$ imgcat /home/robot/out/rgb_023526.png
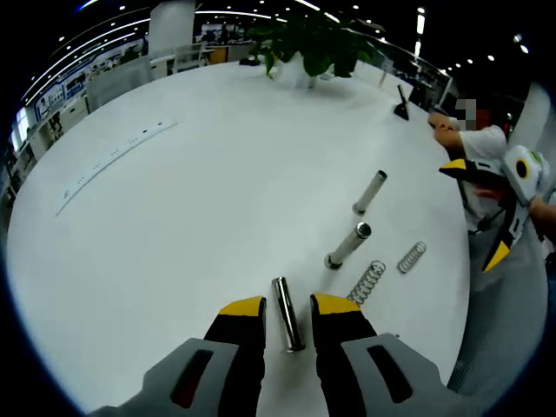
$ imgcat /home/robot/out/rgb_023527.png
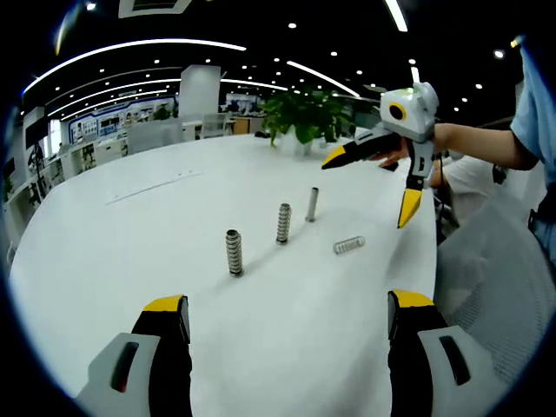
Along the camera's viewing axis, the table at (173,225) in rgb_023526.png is 158 mm out.
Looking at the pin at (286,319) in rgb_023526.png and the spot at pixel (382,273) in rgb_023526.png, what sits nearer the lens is the pin at (286,319) in rgb_023526.png.
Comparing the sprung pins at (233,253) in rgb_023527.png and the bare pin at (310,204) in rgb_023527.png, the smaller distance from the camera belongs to the sprung pins.
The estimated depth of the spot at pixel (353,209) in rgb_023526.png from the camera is 207 mm.
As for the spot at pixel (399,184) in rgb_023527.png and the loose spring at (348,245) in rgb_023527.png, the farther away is the spot at pixel (399,184) in rgb_023527.png.
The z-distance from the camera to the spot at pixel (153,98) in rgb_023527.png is 3888 mm.
